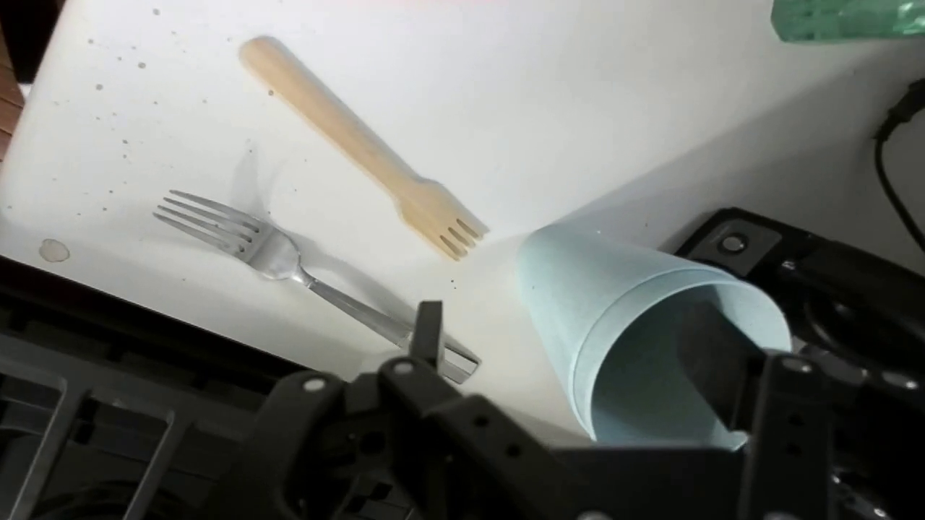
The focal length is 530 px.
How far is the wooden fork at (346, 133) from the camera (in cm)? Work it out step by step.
Actual size ≈ 16.0 cm
Edge pixels: (248, 42), (470, 248)
Size in pixels = √((470 - 248)² + (248 - 42)²) = 303 px
Depth = focal length · actual size / size in pixels = 530 · 16.0 / 303 = 28.0 cm
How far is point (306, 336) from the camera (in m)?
0.32
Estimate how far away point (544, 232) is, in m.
0.33
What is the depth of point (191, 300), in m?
0.30
